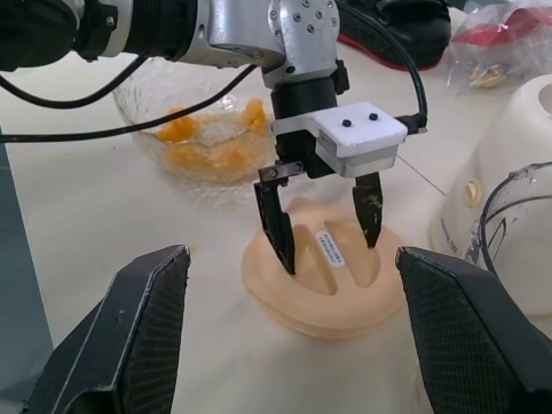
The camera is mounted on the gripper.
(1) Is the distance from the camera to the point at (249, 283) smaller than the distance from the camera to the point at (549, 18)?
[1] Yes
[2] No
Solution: [1]
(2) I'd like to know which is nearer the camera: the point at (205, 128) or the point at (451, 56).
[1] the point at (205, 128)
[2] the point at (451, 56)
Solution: [1]
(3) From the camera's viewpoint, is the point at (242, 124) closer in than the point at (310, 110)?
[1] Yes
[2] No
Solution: [2]
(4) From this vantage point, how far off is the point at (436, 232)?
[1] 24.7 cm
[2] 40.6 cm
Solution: [2]
